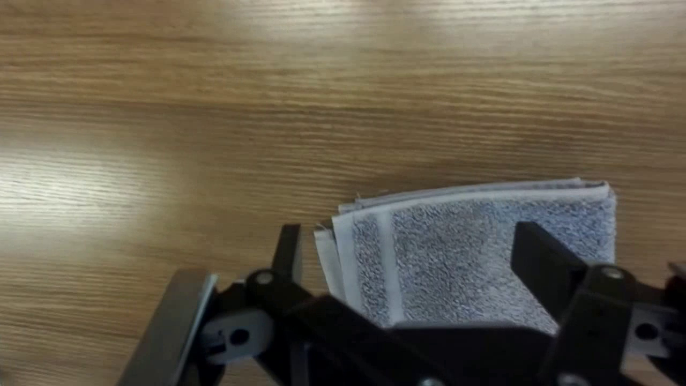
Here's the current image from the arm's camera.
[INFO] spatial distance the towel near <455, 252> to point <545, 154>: 9.2cm.
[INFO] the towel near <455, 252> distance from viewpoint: 28.1cm.
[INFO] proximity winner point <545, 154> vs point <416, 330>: Point <416, 330>.
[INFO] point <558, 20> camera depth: 25.0cm.
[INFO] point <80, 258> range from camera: 34.7cm.
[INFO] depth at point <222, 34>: 28.3cm.
